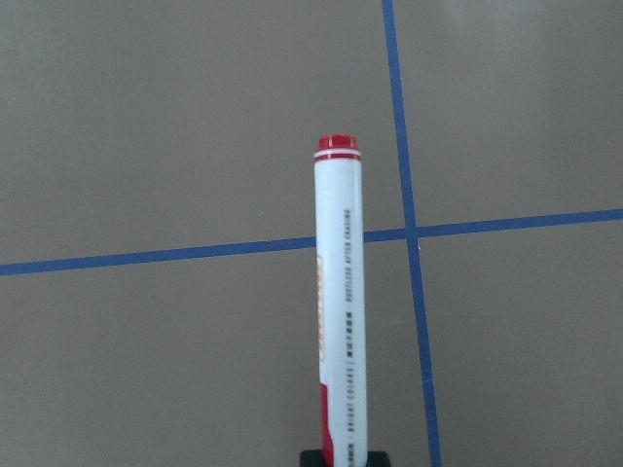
From where this photo was taken, how far away is pixel (466, 190)? Round it. -> Roughly 43 cm.
Need depth of pixel (574, 363) from the camera. Round it. -> Roughly 42 cm.
In this picture, how far from the camera is pixel (408, 242)? Round it. -> Roughly 43 cm.
Distance of pixel (433, 133) from camera < 80 cm? (yes/no) -> Yes.
Would pixel (308, 32) be more than 25 cm from the camera in this shot? (yes/no) -> Yes.
